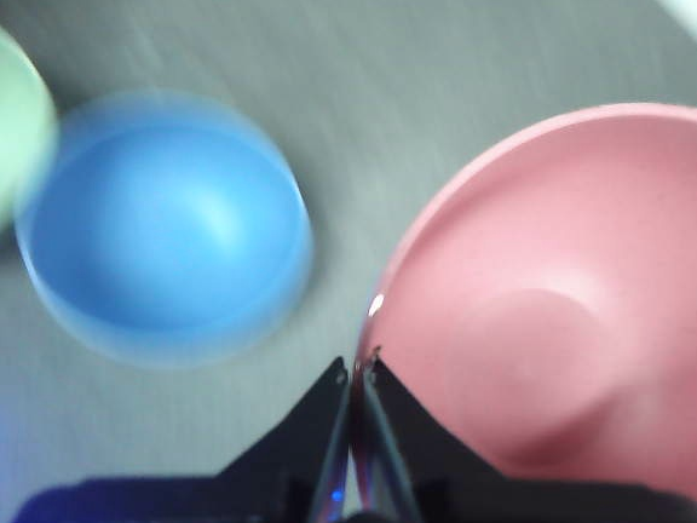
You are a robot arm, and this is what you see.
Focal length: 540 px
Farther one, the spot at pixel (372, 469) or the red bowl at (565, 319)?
the red bowl at (565, 319)
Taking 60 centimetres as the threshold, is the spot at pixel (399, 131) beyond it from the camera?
no
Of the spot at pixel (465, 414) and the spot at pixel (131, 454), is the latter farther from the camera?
yes
